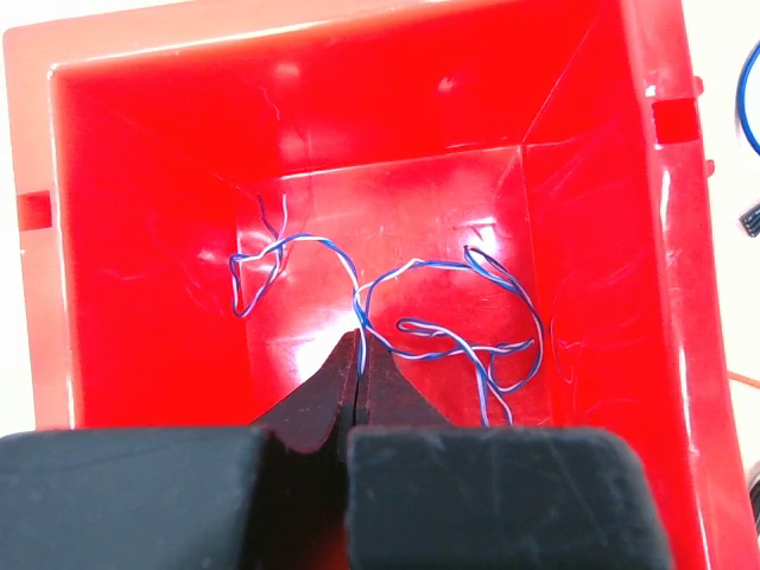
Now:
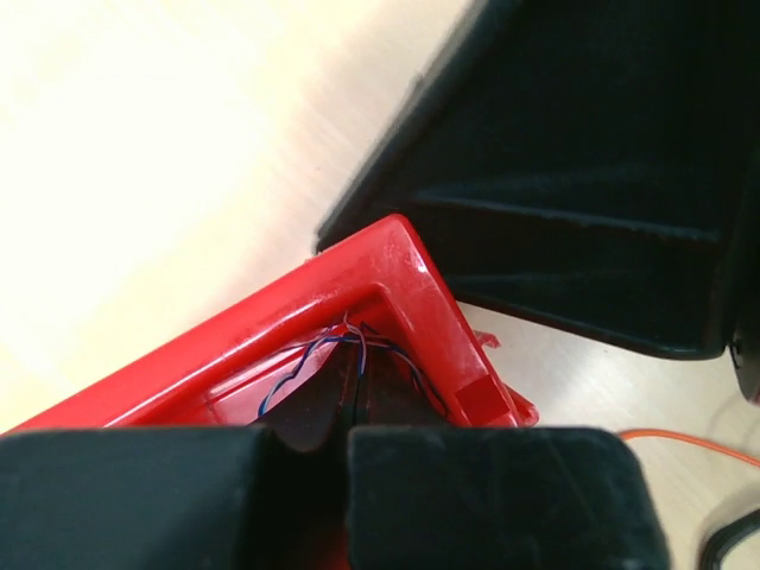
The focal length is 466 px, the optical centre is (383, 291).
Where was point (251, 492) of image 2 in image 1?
on the gripper
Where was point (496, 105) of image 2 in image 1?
out of view
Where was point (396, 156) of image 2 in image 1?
moved
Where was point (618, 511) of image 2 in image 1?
on the gripper
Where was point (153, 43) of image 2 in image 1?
out of view
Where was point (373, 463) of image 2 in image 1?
on the gripper
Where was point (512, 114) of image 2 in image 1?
out of view
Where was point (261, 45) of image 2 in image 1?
out of view
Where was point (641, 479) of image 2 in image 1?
on the gripper
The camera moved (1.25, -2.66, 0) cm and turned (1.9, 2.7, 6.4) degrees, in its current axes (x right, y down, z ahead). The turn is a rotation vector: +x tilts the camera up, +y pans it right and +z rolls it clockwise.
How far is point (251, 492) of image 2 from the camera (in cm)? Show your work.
In image 1: it moves with the camera, so can't triangulate
Depth by eye: about 3.4 cm
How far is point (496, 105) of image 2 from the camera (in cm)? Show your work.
In image 1: out of view, so can't triangulate
Depth by eye: about 7.0 cm
